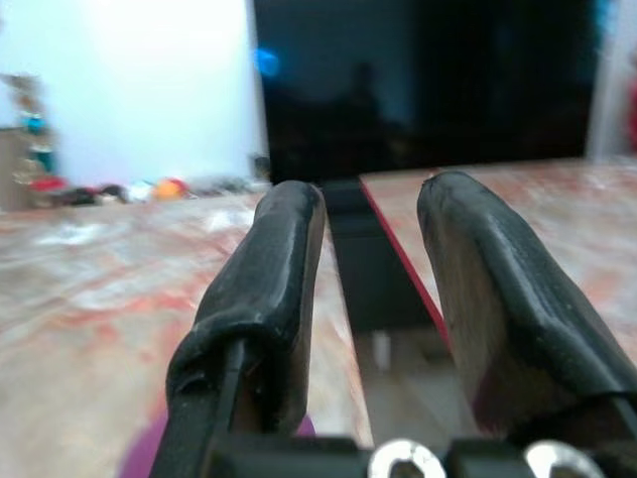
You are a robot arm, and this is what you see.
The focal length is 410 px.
Operator: Is point <339, 289> less than 8 in away from where the picture was taken?
[A] No
[B] Yes
Robot: A
Operator: How far back from the lens is point <169, 432>?
[A] 1.7 in
[B] 2.5 in
Robot: B
Operator: How much distance separates the camera from point <148, 382>?
[A] 13.1 in
[B] 20.0 in
[C] 30.6 in
Robot: A
Operator: What's the spatial distance between point <98, 243> and point <635, 287>?
[A] 28.4 in
[B] 7.7 in
[C] 14.8 in
[D] 4.0 in
Robot: A
